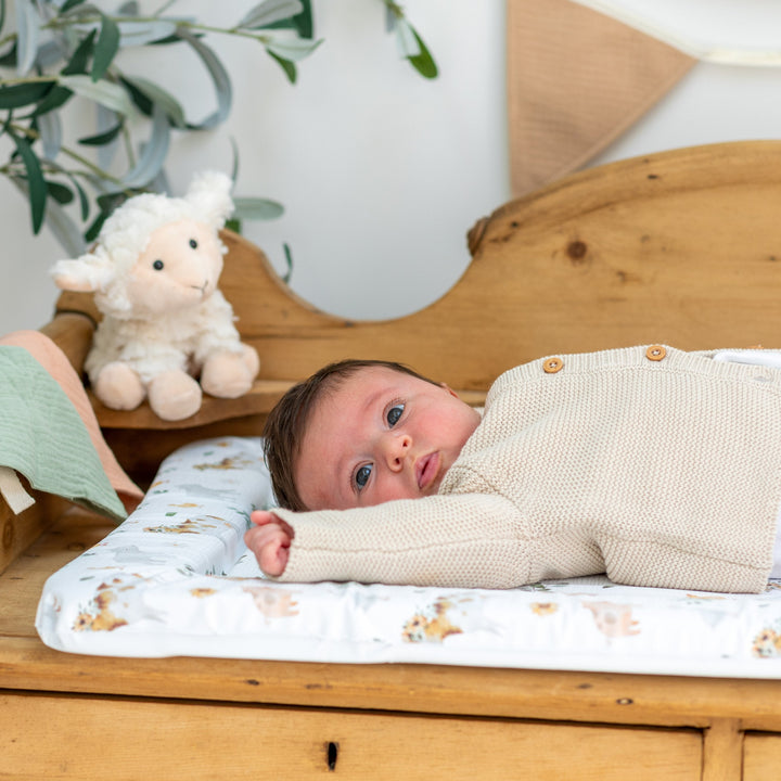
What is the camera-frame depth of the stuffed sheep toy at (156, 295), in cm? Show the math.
Opposite edges: (123, 203), (197, 412)
Real size parallel to the image plane ≈ 16.4 cm
Apparent size = sqrt((197 - 123)^2 + (412 - 203)^2) = 222 px
Focal length ≈ 1850 px
Depth = focal length * real size / apparent size = 1850 * 16.4 / 222 = 136.7 cm
